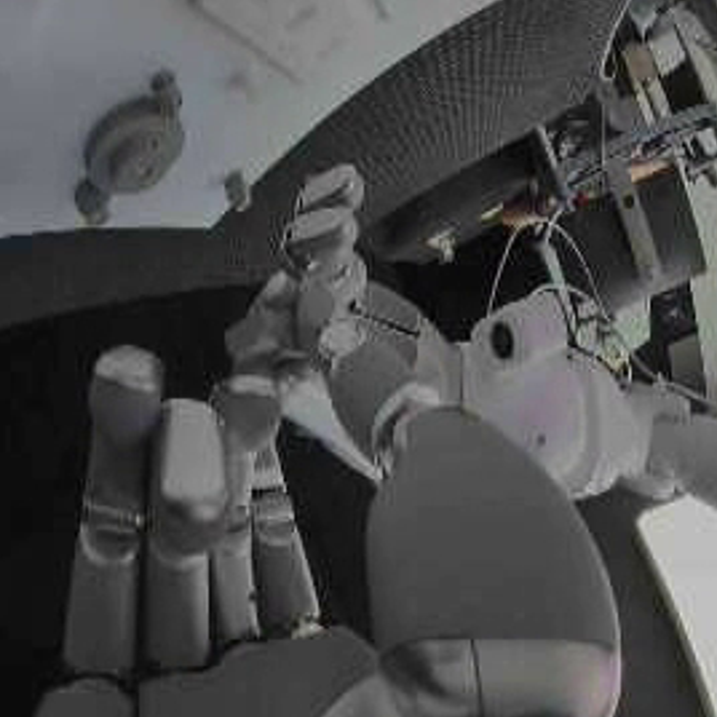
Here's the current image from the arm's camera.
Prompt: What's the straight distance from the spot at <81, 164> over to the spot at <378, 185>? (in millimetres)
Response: 417 millimetres

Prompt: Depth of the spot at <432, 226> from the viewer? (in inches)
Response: 51.2 inches

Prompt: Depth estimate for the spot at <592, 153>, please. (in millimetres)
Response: 962 millimetres

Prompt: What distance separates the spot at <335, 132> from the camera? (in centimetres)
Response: 32.3 centimetres

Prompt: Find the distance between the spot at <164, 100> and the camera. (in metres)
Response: 0.157 metres

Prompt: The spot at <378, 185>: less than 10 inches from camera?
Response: no

